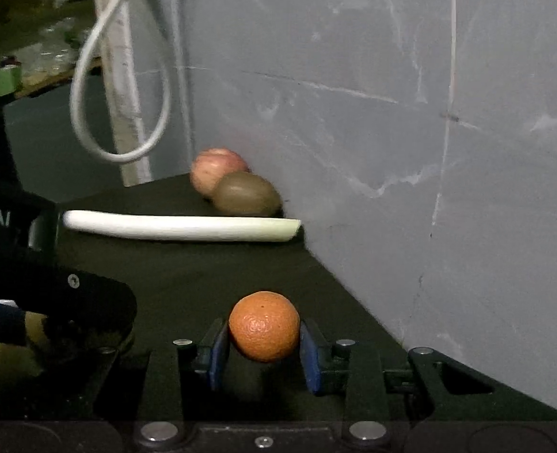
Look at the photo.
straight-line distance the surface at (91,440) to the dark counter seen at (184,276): 239 mm
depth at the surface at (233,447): 49 mm
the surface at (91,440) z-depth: 46 mm
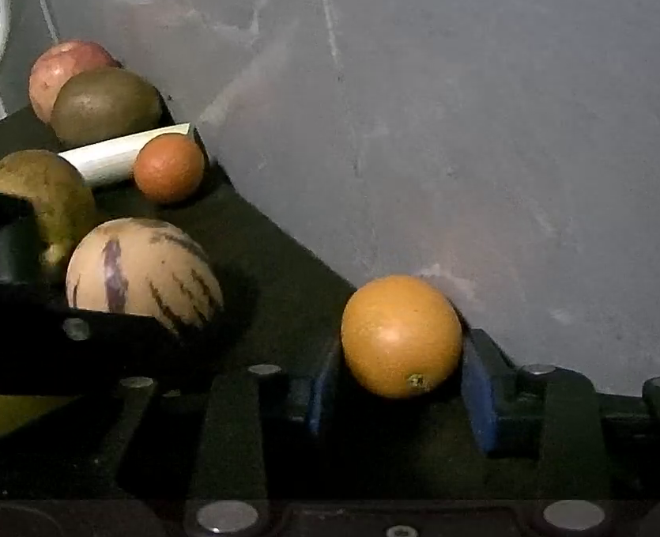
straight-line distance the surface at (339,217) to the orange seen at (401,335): 64 mm
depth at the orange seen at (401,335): 142 mm
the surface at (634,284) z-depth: 103 mm
